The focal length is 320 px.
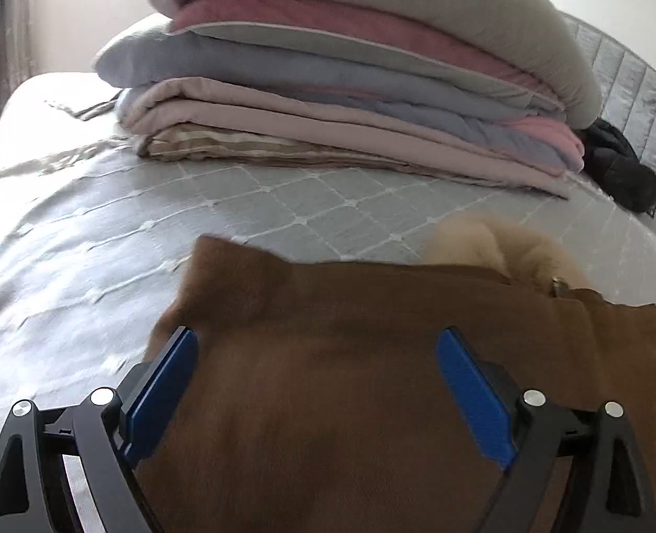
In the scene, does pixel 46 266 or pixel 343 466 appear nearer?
pixel 343 466

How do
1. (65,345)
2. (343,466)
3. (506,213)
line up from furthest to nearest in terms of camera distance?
(506,213) → (65,345) → (343,466)

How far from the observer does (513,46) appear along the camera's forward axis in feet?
1.25

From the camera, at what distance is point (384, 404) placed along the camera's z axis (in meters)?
0.17

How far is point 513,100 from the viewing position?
1.516 feet

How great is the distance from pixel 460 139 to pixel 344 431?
494mm

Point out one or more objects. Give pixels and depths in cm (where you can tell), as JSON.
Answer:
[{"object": "brown garment", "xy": [370, 397]}, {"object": "bed", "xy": [56, 267], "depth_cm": 22.0}]

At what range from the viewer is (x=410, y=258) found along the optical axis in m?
0.32

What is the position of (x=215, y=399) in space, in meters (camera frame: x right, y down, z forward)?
(-0.059, 0.072, 0.154)

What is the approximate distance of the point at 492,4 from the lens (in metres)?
0.32

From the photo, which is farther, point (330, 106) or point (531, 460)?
point (330, 106)

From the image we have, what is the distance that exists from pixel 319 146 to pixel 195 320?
0.33m

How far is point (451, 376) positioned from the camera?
103 mm

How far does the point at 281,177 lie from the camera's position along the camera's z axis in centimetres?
40.1

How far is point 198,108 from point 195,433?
15.49 inches

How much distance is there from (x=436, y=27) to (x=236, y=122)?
1.099 feet

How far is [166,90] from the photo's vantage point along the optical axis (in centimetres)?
35.2

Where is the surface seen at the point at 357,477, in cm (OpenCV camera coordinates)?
(1.5, 10.5, 13.4)
